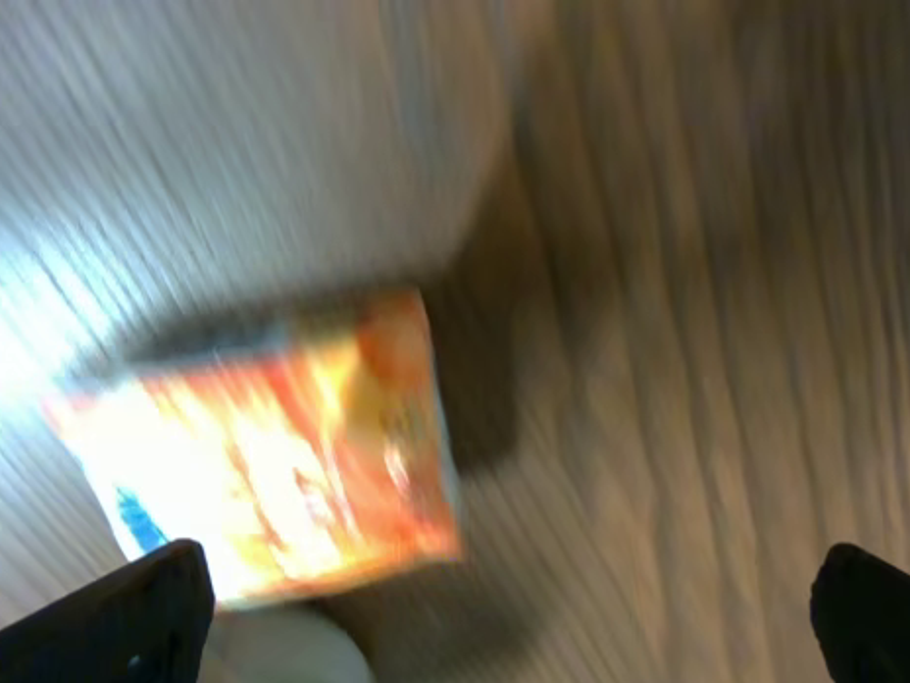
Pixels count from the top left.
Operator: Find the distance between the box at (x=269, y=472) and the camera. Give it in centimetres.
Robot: Estimated at 12.6 centimetres.
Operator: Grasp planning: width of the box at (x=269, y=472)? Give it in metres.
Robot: Approximately 0.072 metres.
